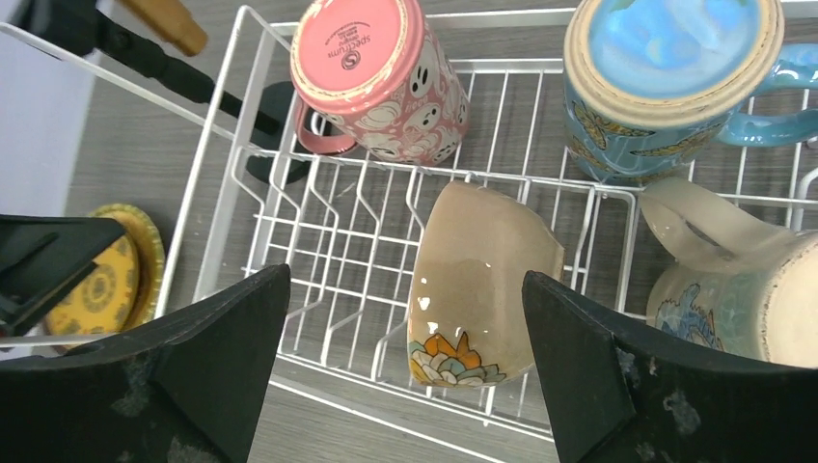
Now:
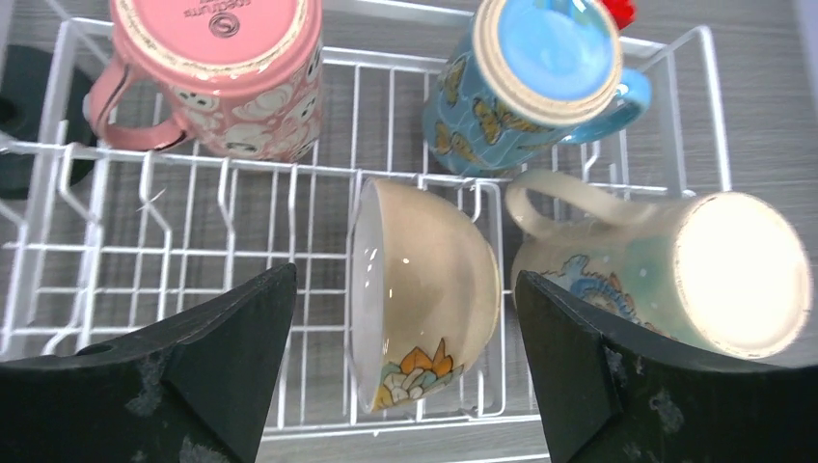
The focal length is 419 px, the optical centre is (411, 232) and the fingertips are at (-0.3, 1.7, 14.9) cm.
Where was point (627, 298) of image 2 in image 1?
[718, 343]
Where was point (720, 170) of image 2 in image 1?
out of view
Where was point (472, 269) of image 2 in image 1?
[509, 270]
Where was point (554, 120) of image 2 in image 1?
[650, 121]
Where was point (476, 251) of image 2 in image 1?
[523, 253]
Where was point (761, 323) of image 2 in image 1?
out of view
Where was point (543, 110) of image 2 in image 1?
[633, 111]
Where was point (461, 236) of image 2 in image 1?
[510, 240]
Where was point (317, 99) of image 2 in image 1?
[442, 110]
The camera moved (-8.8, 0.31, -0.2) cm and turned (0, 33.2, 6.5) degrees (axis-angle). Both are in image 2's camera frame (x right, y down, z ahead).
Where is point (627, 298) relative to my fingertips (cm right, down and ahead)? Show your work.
In image 1: (718, 343)
Lens distortion: small
Without the rotation = (718, 343) rotated by (0, -33.2, -6.5) degrees = (441, 305)
Parallax in x = 441 - 627 = -186 px
Pixels from centre = 441 - 411 = 30 px
Depth = (focal length * move right - pixels from centre * move ahead) / parallax = (419 * (-8.8) - 30 * (-0.2)) / (-186) = (-3687.2 - (-6)) / (-186) = -3681.2 / (-186) = 19.8 cm
Right of the camera = (x - centre x) * depth / focal length = (627 - 411) * 19.8 / 419 = 10.2 cm
Down from the camera = (y - centre y) * depth / focal length = (298 - 232) * 19.8 / 419 = 3.1 cm
From the fingertips = (right, down, depth) - fingertips = (10.2, 3.1, 19.8) - (-0.3, 1.7, 14.9) = (10.5, 1.4, 4.9) cm
Between the fingers? no
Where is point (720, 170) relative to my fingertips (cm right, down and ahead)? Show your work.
In image 1: out of view, so can't triangulate
Estimated depth ~ 24.2 cm
Right of the camera ~ 18.1 cm
Down from the camera ~ -3.6 cm
From the fingertips = (right, down, depth) - fingertips = (18.1, -3.6, 24.2) - (-0.3, 1.7, 14.9) = (18.4, -5.3, 9.3) cm
Between the fingers? no
